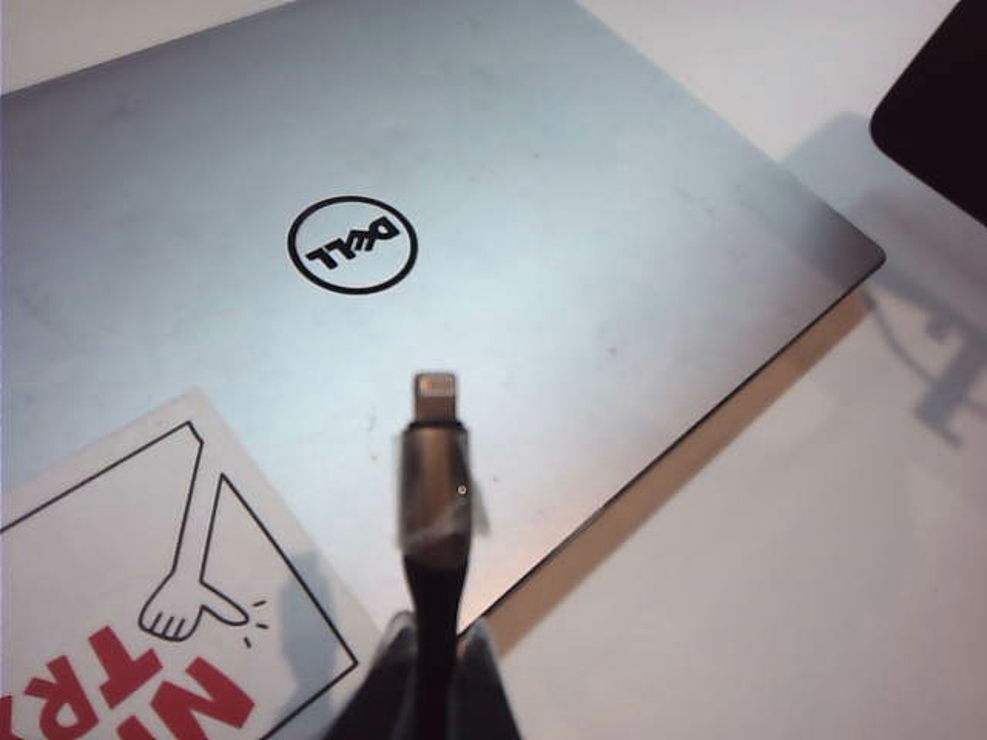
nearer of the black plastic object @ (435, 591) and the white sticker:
The black plastic object
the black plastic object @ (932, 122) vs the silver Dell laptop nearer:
The silver Dell laptop
